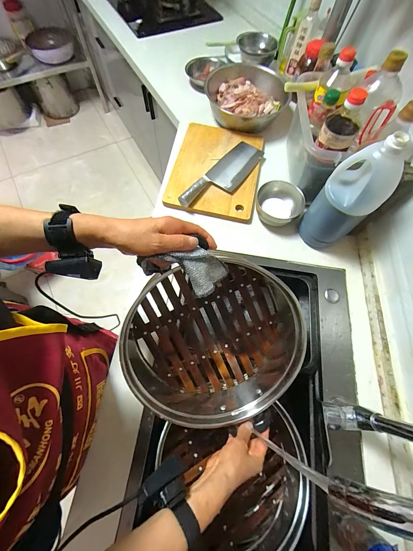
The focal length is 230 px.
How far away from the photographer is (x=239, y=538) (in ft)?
1.556

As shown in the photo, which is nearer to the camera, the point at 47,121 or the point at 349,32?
the point at 349,32

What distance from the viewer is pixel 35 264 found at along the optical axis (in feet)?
4.000

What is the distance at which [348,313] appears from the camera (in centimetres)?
56.7

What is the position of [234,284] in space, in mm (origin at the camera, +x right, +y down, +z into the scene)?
(58, 18, 470)

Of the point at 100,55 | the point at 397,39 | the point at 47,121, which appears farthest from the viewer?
the point at 47,121

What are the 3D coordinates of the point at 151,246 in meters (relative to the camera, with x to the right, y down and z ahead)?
(-0.074, -0.039, 0.309)

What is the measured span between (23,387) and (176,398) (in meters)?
0.311

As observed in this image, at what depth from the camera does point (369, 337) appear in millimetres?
538

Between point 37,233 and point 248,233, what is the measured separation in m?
0.584

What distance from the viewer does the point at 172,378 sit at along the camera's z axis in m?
0.494

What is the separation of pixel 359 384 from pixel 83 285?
135.7 centimetres

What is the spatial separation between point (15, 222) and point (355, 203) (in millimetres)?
577

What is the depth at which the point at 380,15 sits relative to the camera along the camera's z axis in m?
0.665

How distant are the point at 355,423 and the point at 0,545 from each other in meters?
0.504

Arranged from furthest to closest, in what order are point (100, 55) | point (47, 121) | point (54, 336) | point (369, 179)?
point (47, 121) > point (100, 55) > point (369, 179) > point (54, 336)

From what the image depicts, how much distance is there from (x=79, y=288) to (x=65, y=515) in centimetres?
110.2

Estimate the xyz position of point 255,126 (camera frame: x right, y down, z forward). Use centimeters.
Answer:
(15.7, -47.5, 73.4)

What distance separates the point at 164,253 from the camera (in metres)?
0.321

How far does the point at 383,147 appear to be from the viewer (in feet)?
1.321

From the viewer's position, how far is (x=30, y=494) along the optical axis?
24.5cm

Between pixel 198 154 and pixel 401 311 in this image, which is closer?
pixel 401 311

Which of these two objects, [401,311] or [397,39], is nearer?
[401,311]
